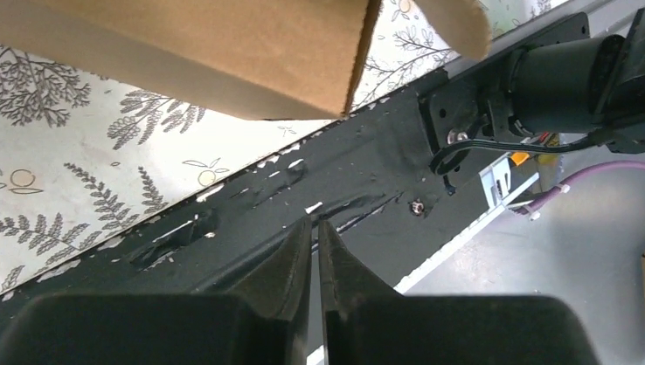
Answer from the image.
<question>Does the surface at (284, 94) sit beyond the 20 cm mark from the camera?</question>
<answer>No.</answer>
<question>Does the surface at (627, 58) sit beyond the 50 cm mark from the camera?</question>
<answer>No.</answer>
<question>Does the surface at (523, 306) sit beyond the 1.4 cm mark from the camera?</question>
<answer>Yes.</answer>
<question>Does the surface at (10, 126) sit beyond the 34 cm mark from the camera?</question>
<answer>No.</answer>
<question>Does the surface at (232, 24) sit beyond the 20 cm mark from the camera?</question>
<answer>No.</answer>
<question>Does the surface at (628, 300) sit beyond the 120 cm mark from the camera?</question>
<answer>No.</answer>
